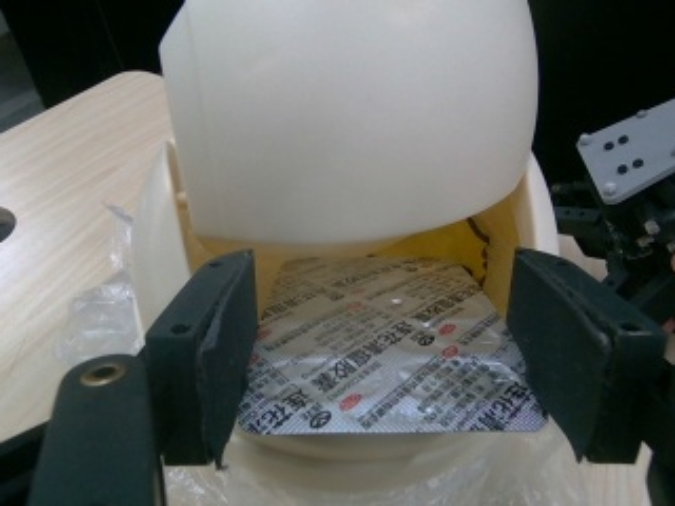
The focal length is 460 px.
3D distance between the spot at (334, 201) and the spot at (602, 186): 19.4 centimetres
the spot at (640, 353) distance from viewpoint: 6.7 centimetres
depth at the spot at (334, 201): 9.8 centimetres
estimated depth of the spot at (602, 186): 23.3 centimetres
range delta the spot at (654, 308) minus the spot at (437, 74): 15.3 centimetres
